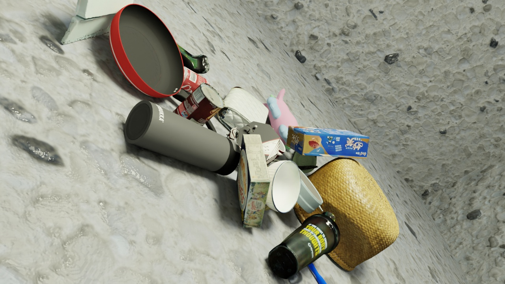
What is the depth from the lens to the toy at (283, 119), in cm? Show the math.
Edge pixels: (268, 97), (286, 144)
Physical size across the view ≈ 17.7 cm
Apparent size = √((286 − 268)² + (144 − 97)²) = 50 px
Focal length ≈ 360 px
Distance = focal length × physical size / apparent size = 360 × 17.7 / 50 = 127.4 cm
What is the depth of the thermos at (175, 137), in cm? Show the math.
Edge pixels: (126, 118), (239, 158)
Physical size across the view ≈ 23.9 cm
Apparent size = √((239 − 126)² + (158 − 118)²) = 120 px
Distance = focal length × physical size / apparent size = 360 × 23.9 / 120 = 71.7 cm
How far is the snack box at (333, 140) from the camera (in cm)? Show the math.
Edge pixels: (287, 140), (368, 145)
Physical size across the view ≈ 24.8 cm
Apparent size = √((368 − 287)² + (145 − 140)²) = 81 px
Distance = focal length × physical size / apparent size = 360 × 24.8 / 81 = 110.2 cm
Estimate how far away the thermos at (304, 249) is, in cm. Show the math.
Edge pixels: (268, 266), (336, 223)
Physical size across the view ≈ 18.0 cm
Apparent size = √((336 − 268)² + (266 − 223)²) = 80 px
Distance = focal length × physical size / apparent size = 360 × 18.0 / 80 = 81.0 cm
